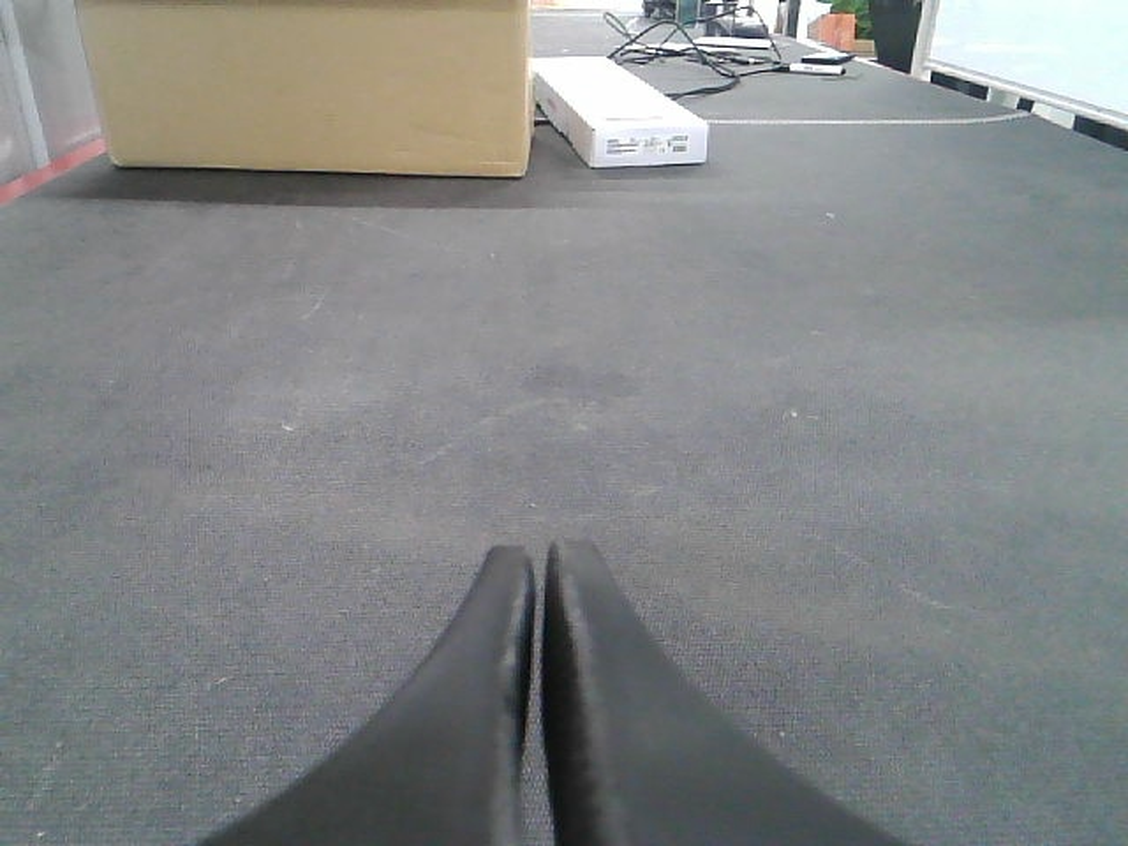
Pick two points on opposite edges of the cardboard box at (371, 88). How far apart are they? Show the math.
Real span: about 44.8 cm
Opposite edges: (96, 88), (527, 88)
Span in the image = 527 - 96 = 431 px
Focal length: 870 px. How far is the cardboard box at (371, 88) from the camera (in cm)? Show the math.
Depth = focal length * real span / span in the image = 870 * 44.8 / 431 = 90.4 cm
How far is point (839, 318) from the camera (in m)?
0.617
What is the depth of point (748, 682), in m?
0.316
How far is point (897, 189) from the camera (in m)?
0.936
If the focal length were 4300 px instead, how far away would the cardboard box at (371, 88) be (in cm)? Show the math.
Depth = focal length * real span / span in the image = 4300 * 44.8 / 431 = 447.0 cm
